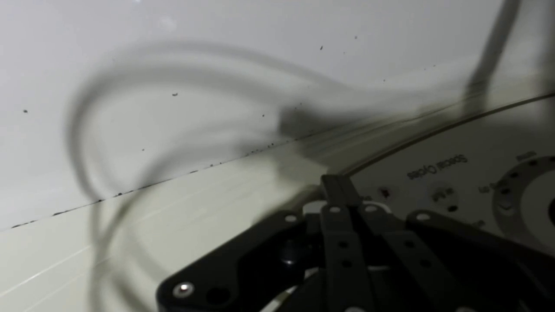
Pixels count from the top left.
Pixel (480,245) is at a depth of 0.104m.
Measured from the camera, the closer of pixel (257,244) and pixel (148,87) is pixel (257,244).
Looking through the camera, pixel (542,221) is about 0.179m away.
